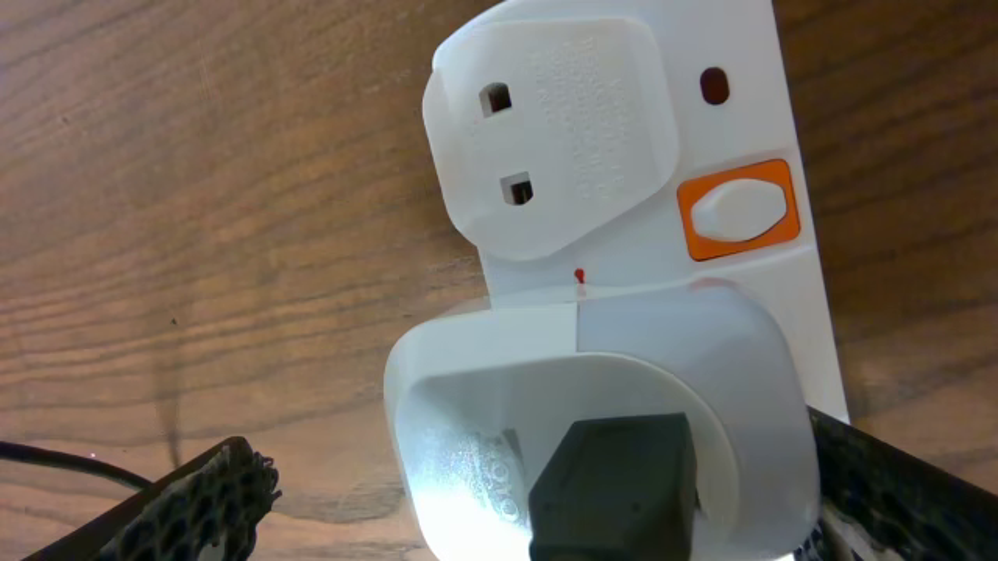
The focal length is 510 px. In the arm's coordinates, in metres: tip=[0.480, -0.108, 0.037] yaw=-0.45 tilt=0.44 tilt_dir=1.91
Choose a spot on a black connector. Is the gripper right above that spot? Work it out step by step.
Black connector: at (615, 490)
Where the gripper would land: (493, 463)
Offset right in the image ≈ 0.025 m
Offset up in the image ≈ 0.018 m (measured parallel to the ground, though from here the point appears below the landing spot)
Image right, in the arm's axes = (cos(yaw), sin(yaw)) = (cos(-0.45), sin(-0.45)) = (0.900, -0.435)
Image up, in the arm's axes = (-sin(yaw), cos(yaw)) = (0.435, 0.900)
Move = offset right × image right + offset up × image up = 0.025 × (0.900, -0.435) + 0.018 × (0.435, 0.900) = (0.030, 0.005) m
New position = tip + move = (0.480, -0.108) + (0.030, 0.005) = (0.510, -0.103) m
Distance to move = √(0.030² + 0.005²) = 0.030 m
Lined up (within 0.02 m)? 0.030 ≥ 0.02, so no
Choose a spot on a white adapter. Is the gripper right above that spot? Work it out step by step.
White adapter: at (608, 116)
Where the gripper would land: (493, 463)
Offset right in the image ≈ 0.018 m
Offset up in the image ≈ 0.064 m
Image right, in the arm's axes = (cos(yaw), sin(yaw)) = (cos(-0.45), sin(-0.45)) = (0.900, -0.435)
Image up, in the arm's axes = (-sin(yaw), cos(yaw)) = (0.435, 0.900)
Move = offset right × image right + offset up × image up = 0.018 × (0.900, -0.435) + 0.064 × (0.435, 0.900) = (0.044, 0.050) m
New position = tip + move = (0.480, -0.108) + (0.044, 0.050) = (0.524, -0.058) m
Distance to move = √(0.044² + 0.050²) = 0.067 m
Lined up (within 0.02 m)? 0.067 ≥ 0.02, so no
